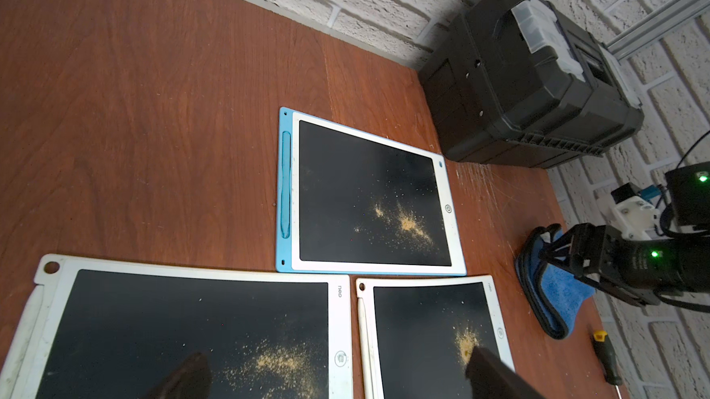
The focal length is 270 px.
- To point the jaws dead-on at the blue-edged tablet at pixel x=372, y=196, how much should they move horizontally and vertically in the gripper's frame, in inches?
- Right 1.6 in, down 2.4 in
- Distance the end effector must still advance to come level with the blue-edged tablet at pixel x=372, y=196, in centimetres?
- 26.0 cm
